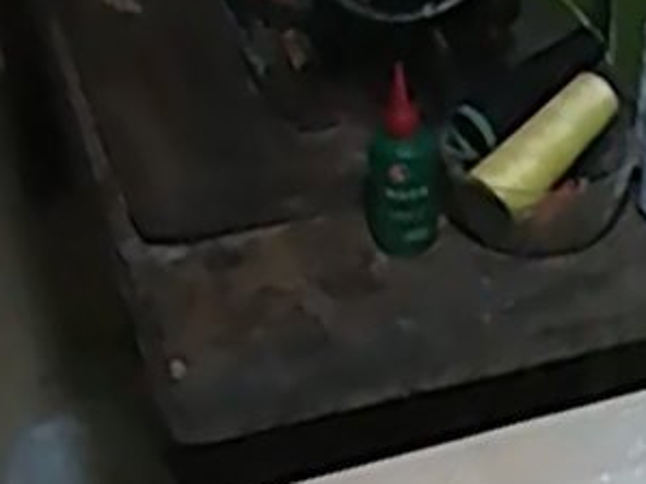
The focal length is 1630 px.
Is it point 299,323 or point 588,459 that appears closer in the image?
point 588,459

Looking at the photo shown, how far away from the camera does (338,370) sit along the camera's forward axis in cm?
95.4

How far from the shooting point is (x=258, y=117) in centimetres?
124.0

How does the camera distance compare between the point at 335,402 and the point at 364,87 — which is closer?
the point at 335,402

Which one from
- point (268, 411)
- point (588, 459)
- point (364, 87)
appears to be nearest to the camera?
point (588, 459)

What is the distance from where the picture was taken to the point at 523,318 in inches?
38.66

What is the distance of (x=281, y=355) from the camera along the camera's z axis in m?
0.962

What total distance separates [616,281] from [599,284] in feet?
0.037

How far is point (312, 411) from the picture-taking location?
937 mm

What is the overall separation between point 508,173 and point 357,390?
0.179 m

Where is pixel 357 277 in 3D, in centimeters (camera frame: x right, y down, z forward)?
(2.2, 2.2, 101.8)

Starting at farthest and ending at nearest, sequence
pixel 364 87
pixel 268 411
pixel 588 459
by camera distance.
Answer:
1. pixel 364 87
2. pixel 268 411
3. pixel 588 459

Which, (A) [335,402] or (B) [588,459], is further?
(A) [335,402]

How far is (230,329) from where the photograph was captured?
0.976 meters

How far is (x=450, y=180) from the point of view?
1049 mm

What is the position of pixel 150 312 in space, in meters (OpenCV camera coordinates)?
(-0.105, 0.043, 1.016)

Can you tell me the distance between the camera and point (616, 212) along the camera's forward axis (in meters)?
1.049

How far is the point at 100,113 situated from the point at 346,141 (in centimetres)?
19.7

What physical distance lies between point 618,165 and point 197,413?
1.041 ft

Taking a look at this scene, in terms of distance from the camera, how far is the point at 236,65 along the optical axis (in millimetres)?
1230

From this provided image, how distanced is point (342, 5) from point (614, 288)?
10.35 inches

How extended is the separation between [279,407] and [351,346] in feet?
0.190

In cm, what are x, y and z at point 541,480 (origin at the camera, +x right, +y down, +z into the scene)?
(11.1, 12.1, 83.1)
